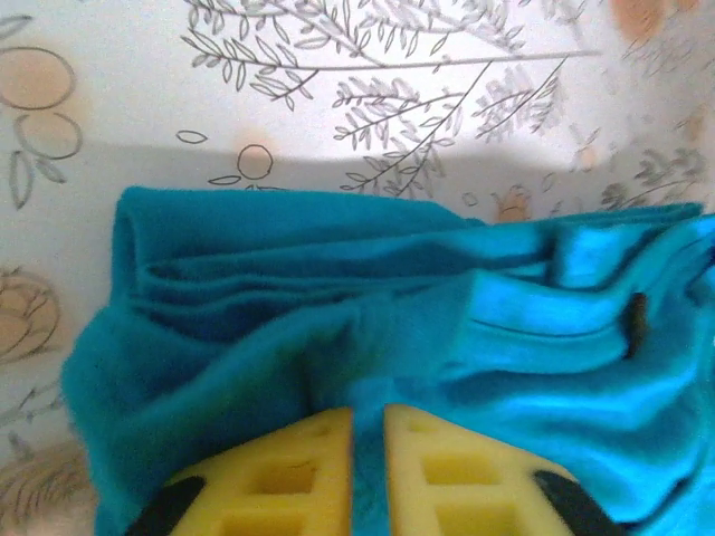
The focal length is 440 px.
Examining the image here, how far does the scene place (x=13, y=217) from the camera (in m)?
0.079

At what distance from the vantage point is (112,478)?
6.7cm

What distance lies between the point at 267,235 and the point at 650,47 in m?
0.193

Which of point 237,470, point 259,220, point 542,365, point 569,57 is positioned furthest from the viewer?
point 569,57

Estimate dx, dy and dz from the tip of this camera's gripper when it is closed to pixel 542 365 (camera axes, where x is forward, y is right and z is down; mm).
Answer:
(18, 45, -9)

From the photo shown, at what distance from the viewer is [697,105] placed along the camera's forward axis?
0.211 meters

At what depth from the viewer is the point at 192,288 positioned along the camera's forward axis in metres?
0.082

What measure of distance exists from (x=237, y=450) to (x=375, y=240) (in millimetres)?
49

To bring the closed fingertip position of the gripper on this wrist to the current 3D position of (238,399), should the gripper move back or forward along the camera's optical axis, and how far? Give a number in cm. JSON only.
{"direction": "back", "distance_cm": 1.8}

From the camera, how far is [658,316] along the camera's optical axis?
0.146 metres

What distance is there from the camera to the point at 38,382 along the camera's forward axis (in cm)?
8.3

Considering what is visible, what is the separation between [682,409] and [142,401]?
15.7 cm

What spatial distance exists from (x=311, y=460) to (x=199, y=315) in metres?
0.033

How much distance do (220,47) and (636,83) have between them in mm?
173

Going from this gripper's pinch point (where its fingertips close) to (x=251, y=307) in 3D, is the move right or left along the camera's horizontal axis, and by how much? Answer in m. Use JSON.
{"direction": "left", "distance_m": 0.023}

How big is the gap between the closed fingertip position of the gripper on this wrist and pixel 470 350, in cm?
3.0

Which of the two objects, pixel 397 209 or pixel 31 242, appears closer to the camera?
pixel 31 242

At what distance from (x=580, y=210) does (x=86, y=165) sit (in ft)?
0.535

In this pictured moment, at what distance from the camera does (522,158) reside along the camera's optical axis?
14.9 cm

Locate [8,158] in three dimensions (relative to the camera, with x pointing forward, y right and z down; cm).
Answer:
(7.8, -6.4, -2.0)

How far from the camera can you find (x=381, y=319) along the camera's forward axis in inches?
3.32

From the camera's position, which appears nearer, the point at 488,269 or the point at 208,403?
the point at 208,403

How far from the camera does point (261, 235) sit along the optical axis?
9.0 cm

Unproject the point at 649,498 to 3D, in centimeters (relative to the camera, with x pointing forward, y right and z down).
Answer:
(12.4, 8.3, 6.6)

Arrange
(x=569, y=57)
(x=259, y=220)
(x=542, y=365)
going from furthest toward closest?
1. (x=569, y=57)
2. (x=542, y=365)
3. (x=259, y=220)

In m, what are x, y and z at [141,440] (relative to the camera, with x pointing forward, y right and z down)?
(0.069, -0.035, 0.027)

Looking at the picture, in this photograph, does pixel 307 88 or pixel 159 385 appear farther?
pixel 307 88
